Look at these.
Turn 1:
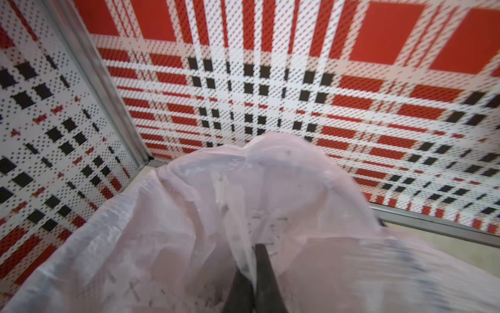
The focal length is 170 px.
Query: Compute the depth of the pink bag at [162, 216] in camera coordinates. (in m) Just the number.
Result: 0.146
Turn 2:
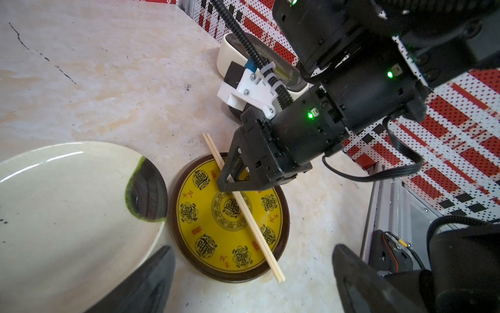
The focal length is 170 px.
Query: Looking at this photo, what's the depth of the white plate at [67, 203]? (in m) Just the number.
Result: 0.167
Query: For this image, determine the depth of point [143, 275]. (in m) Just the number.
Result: 0.074
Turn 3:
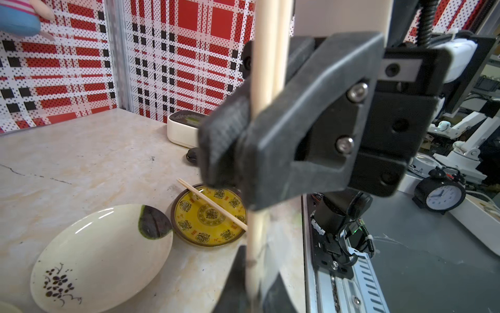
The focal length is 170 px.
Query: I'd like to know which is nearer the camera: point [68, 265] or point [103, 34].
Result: point [68, 265]
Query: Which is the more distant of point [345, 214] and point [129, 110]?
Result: point [129, 110]
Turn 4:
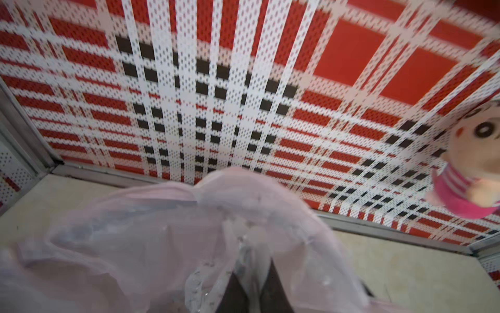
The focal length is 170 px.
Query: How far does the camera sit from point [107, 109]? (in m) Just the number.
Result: 0.319
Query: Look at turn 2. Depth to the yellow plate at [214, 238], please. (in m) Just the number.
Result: 0.200
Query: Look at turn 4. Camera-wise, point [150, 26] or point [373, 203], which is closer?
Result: point [150, 26]
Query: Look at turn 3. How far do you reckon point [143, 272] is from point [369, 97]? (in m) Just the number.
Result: 0.310
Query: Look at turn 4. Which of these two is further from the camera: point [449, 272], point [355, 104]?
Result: point [449, 272]
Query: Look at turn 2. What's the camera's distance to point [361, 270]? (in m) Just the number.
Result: 0.070
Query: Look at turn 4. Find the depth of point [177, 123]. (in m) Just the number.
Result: 0.338
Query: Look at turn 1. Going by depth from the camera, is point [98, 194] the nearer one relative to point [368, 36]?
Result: No.
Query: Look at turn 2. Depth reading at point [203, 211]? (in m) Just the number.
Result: 0.212
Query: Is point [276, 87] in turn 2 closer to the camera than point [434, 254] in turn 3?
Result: Yes.
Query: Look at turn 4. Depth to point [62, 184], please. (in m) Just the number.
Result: 0.359
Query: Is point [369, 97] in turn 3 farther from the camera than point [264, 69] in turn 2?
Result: No.
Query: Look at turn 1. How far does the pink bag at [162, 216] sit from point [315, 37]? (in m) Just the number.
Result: 0.301
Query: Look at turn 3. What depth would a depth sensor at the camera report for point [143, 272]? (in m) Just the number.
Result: 0.240
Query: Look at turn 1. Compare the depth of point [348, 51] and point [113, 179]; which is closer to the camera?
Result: point [348, 51]
